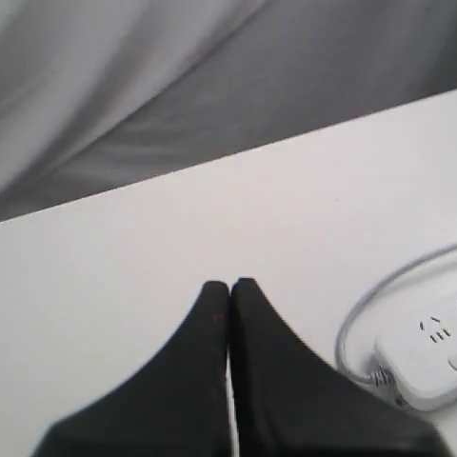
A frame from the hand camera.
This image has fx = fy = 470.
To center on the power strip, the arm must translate right.
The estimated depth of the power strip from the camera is 38.0 centimetres.
